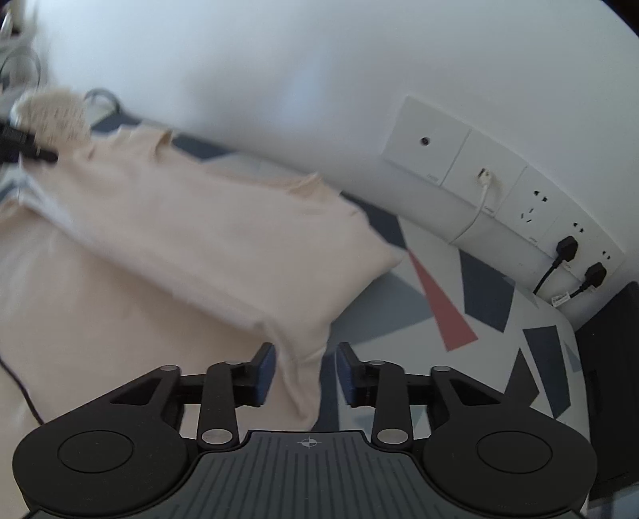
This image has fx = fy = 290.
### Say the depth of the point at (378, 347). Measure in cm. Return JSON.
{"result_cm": 24.2}

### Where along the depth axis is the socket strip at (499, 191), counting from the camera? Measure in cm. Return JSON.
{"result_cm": 31.4}

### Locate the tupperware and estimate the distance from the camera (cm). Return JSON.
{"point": null, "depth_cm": null}

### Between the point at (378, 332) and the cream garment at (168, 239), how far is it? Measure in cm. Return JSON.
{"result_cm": 19.2}

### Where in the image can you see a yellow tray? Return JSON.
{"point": null}

